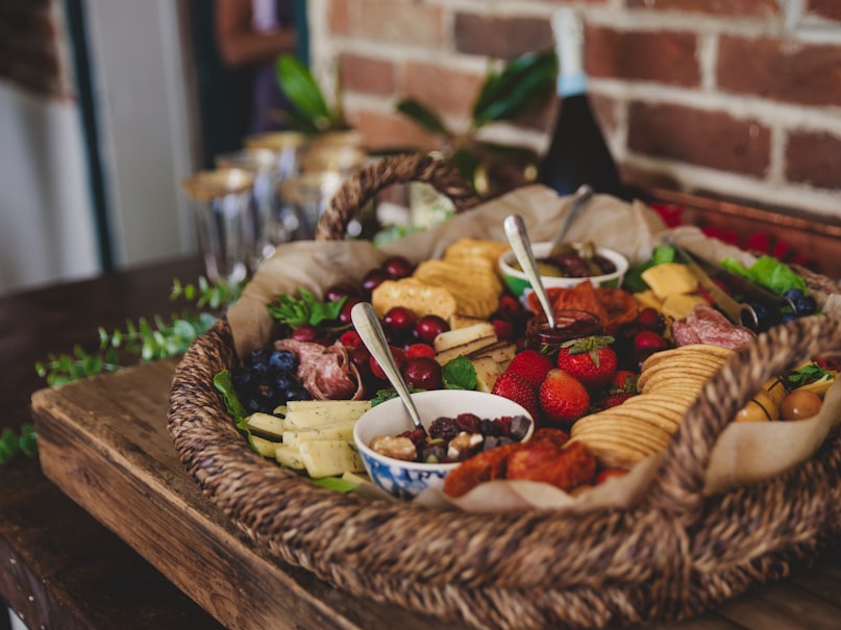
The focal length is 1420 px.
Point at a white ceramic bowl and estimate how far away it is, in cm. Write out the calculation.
Location: (429, 410)
Edge pixels: (367, 464), (500, 396)
Size in pixels = sqrt((500 - 367)^2 + (464 - 396)^2) = 149 px
Actual size: about 9.6 cm
Distance from the camera = focal length * actual size / size in pixels = 1420 * 9.6 / 149 = 91.5 cm
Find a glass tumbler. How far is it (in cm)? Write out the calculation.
Location: (224, 222)
Edge pixels: (216, 170), (235, 282)
Size in pixels = sqrt((235 - 216)^2 + (282 - 170)^2) = 114 px
Actual size: about 11.7 cm
Distance from the camera = focal length * actual size / size in pixels = 1420 * 11.7 / 114 = 145.7 cm
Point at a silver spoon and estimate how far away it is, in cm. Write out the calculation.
Location: (384, 355)
Edge pixels: (356, 304), (424, 432)
Size in pixels = sqrt((424 - 356)^2 + (432 - 304)^2) = 145 px
Actual size: about 9.6 cm
Distance from the camera = focal length * actual size / size in pixels = 1420 * 9.6 / 145 = 94.0 cm
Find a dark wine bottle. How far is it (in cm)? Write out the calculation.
Location: (575, 122)
Edge pixels: (563, 7), (582, 184)
Size in pixels = sqrt((582 - 563)^2 + (184 - 7)^2) = 178 px
Actual size: about 17.4 cm
Distance from the camera = focal length * actual size / size in pixels = 1420 * 17.4 / 178 = 138.8 cm
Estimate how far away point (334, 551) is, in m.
0.804
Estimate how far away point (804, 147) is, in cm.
127.6
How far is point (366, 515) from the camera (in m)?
0.802
